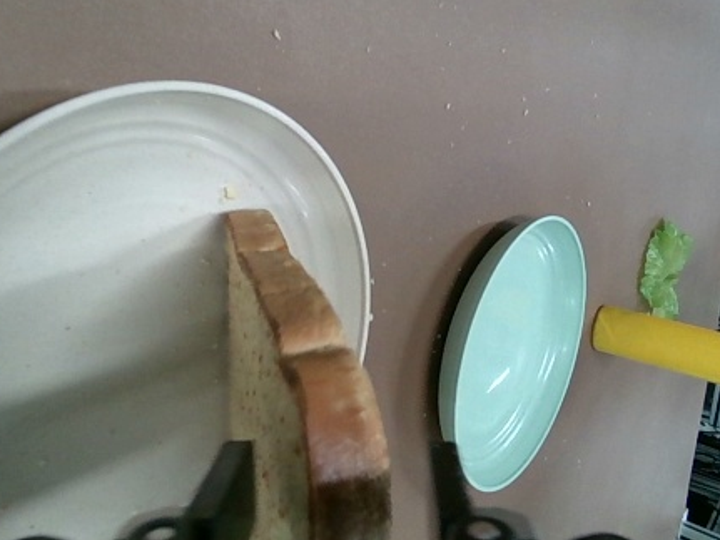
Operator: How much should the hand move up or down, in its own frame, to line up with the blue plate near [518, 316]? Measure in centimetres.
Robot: down: 3.2 cm
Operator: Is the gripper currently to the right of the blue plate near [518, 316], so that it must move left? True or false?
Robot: false
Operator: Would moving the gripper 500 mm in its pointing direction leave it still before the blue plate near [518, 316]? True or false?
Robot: false
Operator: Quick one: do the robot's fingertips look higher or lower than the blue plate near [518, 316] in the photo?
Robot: lower
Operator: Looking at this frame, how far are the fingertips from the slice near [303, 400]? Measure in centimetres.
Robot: approx. 3.2 cm
